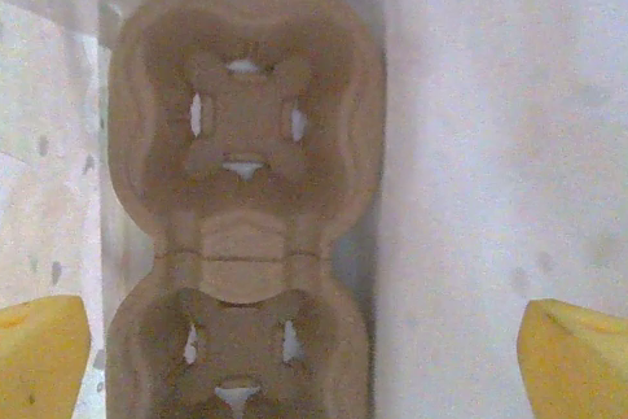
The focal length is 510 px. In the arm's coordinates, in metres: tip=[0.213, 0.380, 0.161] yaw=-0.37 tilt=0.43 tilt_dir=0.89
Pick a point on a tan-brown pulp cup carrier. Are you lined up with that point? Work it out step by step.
Tan-brown pulp cup carrier: pixel (242, 243)
Where the gripper would land: (266, 212)
Error right in the picture ~ -0.009 m
Error up in the picture ~ -0.011 m
Picture right, in the arm's axes = (cos(yaw), sin(yaw)) = (cos(-0.37), sin(-0.37)) = (0.932, -0.362)
Picture up, in the arm's axes = (-sin(yaw), cos(yaw)) = (0.362, 0.932)
Move = error right * picture right + error up * picture up = -0.009 * (0.932, -0.362) + (-0.011) * (0.362, 0.932) = (-0.012, -0.007) m
Goal = tip + move = (0.213, 0.380) + (-0.012, -0.007) = (0.201, 0.373) m
Length of the move = sqrt((-0.012)**2 + (-0.007)**2) = 0.014 m
Lined up (within 0.02 m)? 0.014 < 0.02, so yes
